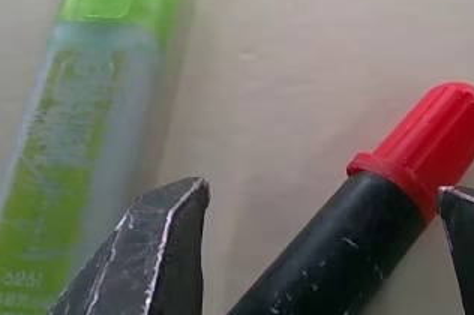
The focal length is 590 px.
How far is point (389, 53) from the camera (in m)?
0.144
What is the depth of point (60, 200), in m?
0.113
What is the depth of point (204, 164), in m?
0.129
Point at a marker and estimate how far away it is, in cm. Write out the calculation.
Position in the image: (297, 311)
Edges: (300, 233), (374, 293)
Size in pixels = √((374 - 300)² + (293 - 233)²) = 95 px
Physical size ≈ 1.7 cm
Depth = focal length × physical size / size in pixels = 590 × 1.7 / 95 = 10.6 cm
